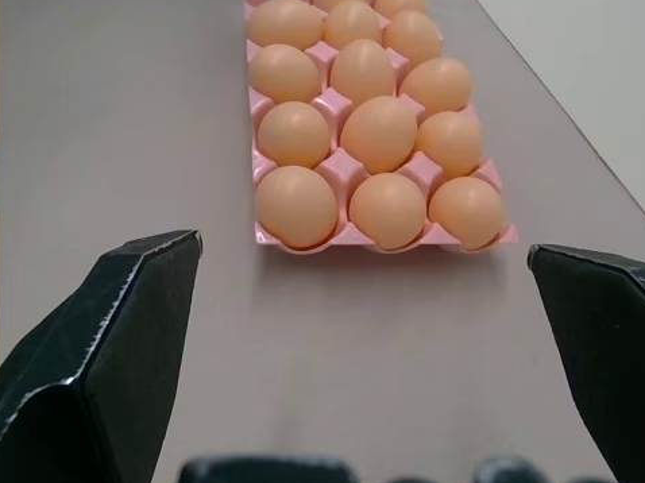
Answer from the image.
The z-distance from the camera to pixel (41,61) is 342 millimetres.
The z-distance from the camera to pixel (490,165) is 308 millimetres.
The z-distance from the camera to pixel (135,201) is 286 millimetres.
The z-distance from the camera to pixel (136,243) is 88 millimetres.
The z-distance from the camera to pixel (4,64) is 336 millimetres.
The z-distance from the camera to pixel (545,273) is 98 millimetres.
